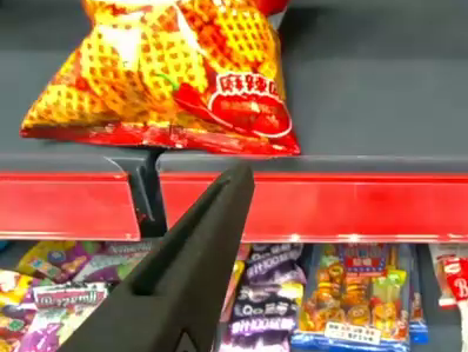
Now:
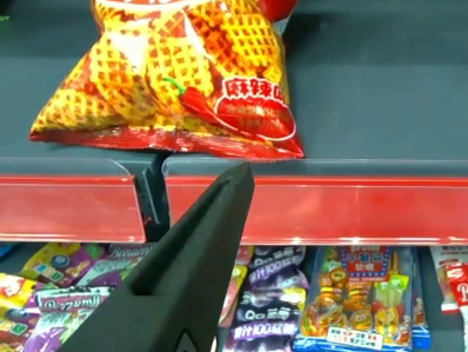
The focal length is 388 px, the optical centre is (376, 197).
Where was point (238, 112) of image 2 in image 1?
[232, 108]
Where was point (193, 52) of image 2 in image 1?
[186, 47]
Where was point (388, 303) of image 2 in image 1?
[386, 298]
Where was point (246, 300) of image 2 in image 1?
[243, 295]
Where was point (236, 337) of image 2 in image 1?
[234, 332]
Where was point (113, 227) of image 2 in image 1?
[108, 225]
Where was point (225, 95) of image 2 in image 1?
[219, 91]
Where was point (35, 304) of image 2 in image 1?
[32, 300]
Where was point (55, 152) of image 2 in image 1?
[48, 148]
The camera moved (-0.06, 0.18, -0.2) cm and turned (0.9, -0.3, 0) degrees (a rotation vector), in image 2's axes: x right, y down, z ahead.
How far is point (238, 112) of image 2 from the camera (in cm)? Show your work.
Same point in image 1: (232, 108)
Lens distortion: small
With the camera's turn undone = (232, 108) rotated by (-0.9, 0.3, 0) degrees = (235, 115)
Shift in x = 235 − 238 = -3 px, too small to triangulate
Estimated depth ≈ 19.8 cm
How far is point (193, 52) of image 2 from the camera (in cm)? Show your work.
Same point in image 1: (186, 47)
Lens distortion: small
With the camera's turn undone = (186, 47) rotated by (-0.9, 0.3, 0) degrees = (190, 54)
Shift in x = 190 − 193 = -3 px, too small to triangulate
Estimated depth ≈ 18.9 cm
